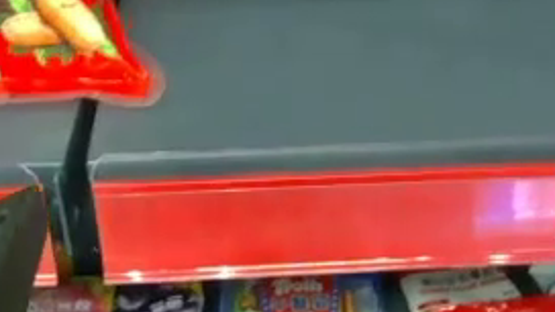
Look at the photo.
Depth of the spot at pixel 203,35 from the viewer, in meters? 0.283 m
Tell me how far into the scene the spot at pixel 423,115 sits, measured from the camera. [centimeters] 23.9 cm
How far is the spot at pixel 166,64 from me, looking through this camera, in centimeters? 26.7 cm
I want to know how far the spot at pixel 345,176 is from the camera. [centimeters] 22.5 cm
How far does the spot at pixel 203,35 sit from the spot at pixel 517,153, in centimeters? 13.3 cm
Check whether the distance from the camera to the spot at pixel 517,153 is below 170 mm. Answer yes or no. no
